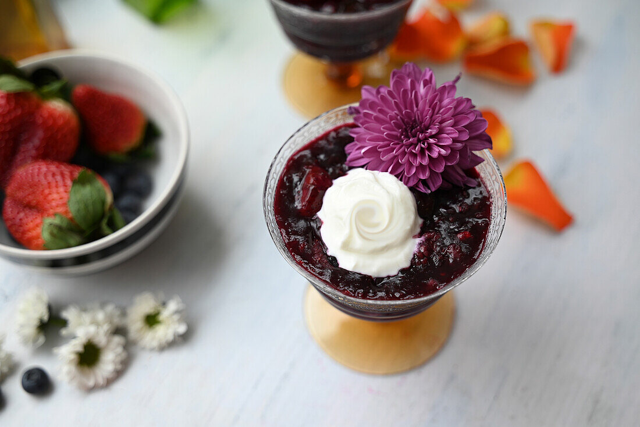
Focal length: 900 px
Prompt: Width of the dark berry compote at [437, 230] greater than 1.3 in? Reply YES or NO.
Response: YES

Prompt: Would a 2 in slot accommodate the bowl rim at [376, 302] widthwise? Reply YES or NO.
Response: NO

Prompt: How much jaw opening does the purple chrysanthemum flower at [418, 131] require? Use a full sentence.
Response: A gripper closing on the purple chrysanthemum flower at [418, 131] needs an opening of about 2.2 in.

